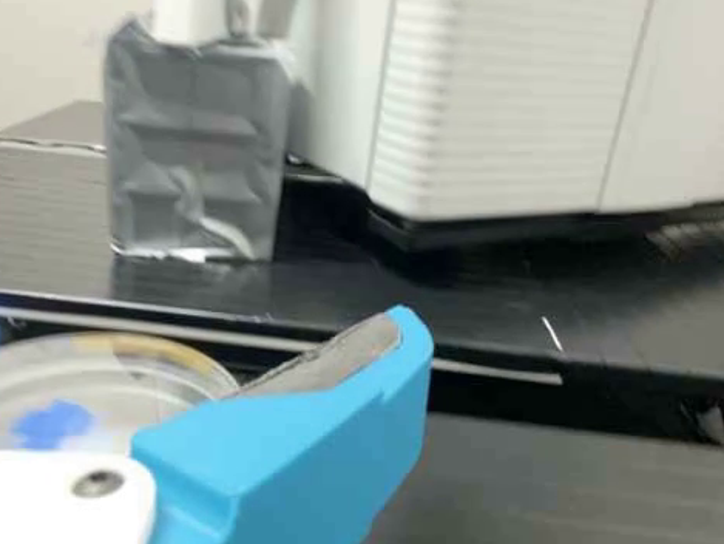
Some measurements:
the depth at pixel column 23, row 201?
About 419 mm

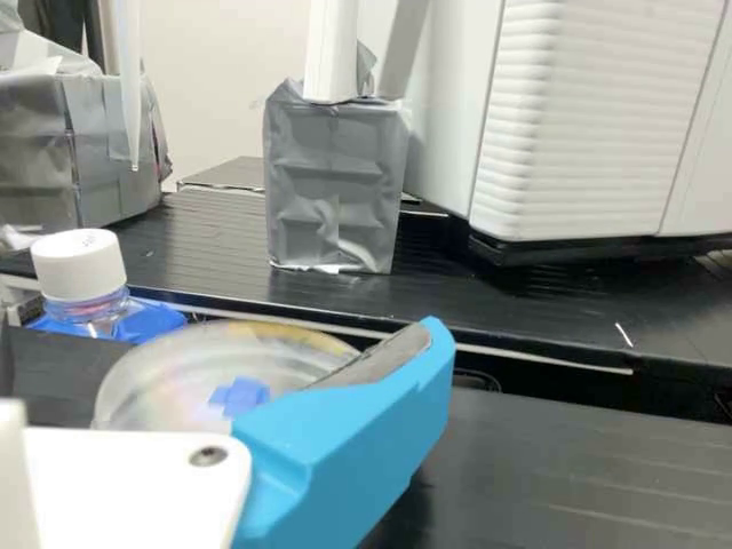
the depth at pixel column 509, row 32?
About 286 mm

